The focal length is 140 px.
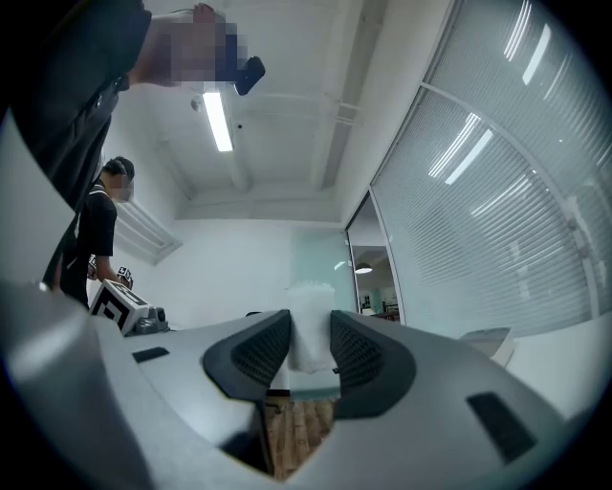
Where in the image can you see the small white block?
(310,328)

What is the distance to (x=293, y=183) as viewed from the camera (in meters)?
2.624

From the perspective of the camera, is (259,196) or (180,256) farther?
(259,196)

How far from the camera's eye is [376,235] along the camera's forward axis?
240.6 cm

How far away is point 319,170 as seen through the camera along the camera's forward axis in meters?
2.250

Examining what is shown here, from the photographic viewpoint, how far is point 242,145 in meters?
1.861

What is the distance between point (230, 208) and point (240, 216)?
0.886 ft

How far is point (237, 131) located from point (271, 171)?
868mm

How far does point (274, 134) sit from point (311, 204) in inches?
49.47

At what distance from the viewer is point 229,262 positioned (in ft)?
5.927

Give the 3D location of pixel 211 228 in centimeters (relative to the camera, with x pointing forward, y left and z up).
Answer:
(197.9, 149.8, 19.8)

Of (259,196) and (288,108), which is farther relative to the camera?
(259,196)

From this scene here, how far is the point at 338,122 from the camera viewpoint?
157.1 cm

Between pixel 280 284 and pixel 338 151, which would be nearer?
pixel 280 284

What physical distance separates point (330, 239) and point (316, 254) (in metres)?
0.305

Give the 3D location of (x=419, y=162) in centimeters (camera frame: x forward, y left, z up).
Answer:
(74.7, -73.1, 52.2)

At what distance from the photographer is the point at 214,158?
6.248ft

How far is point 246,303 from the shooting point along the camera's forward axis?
162.9 cm
